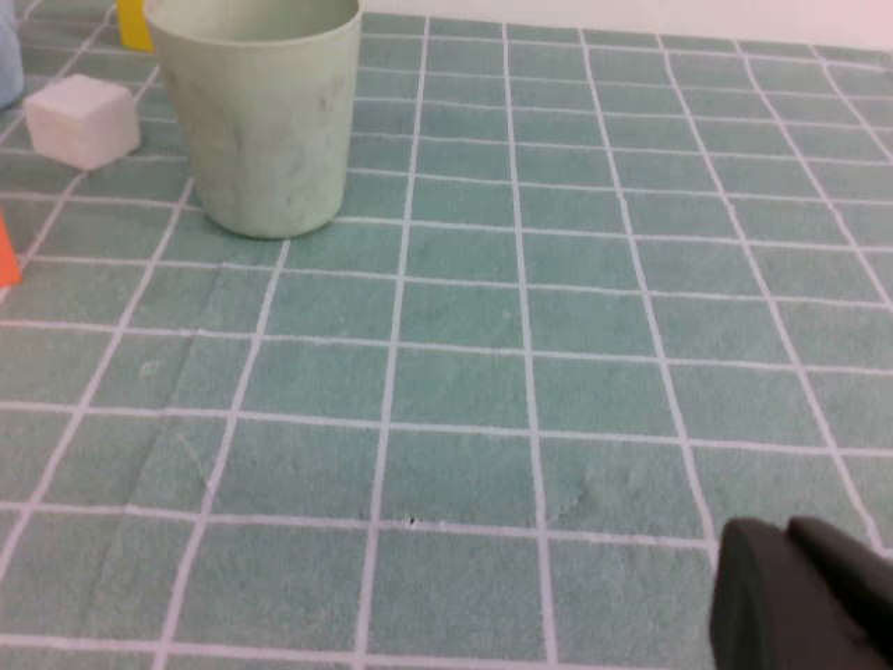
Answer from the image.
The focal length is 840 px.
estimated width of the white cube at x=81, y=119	0.05 m
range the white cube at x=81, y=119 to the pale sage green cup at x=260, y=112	0.11 m
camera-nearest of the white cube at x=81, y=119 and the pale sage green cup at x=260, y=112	The pale sage green cup
